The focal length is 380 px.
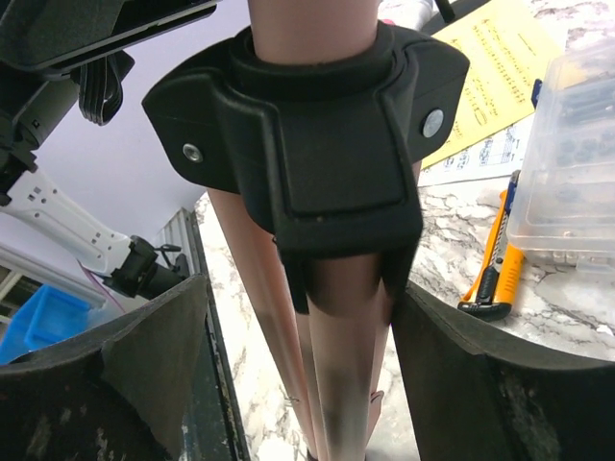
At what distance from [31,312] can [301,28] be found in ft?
3.677

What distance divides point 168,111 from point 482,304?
0.924 ft

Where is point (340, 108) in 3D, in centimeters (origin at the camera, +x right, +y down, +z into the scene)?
(0.5, -2.0, 6.1)

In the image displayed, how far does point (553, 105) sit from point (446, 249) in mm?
153

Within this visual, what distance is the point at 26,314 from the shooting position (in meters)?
0.920

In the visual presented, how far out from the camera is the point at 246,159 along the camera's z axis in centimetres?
6.9

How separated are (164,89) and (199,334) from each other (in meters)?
0.095

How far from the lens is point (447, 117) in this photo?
0.092m

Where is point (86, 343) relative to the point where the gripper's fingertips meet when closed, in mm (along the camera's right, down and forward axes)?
(-44, 5, -67)

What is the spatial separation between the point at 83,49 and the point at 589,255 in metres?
0.322

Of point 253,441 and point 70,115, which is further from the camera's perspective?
point 70,115

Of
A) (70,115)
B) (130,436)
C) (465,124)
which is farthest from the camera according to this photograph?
(70,115)

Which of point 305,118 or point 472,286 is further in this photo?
point 472,286

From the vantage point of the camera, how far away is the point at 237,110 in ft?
0.209

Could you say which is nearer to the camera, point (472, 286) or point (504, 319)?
point (504, 319)

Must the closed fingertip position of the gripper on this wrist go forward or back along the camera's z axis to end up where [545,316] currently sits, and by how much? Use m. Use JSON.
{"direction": "forward", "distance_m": 0.124}

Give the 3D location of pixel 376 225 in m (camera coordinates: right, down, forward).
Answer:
(0.010, -0.001, 0.055)

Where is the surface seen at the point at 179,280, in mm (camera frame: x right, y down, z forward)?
(-234, 85, 669)

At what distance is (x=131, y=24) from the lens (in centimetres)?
8.3

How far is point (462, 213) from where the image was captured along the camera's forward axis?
37.0 centimetres

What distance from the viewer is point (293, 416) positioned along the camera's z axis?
1.216ft

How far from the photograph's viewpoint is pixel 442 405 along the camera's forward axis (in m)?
0.088

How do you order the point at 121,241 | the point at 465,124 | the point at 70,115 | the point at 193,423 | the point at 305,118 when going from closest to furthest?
the point at 305,118
the point at 465,124
the point at 193,423
the point at 121,241
the point at 70,115

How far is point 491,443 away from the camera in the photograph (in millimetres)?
67

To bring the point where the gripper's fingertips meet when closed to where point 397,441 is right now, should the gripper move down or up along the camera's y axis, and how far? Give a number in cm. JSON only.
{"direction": "down", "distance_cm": 14.4}

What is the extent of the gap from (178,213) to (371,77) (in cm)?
90.4

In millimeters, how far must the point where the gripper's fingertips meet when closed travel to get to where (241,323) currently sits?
385
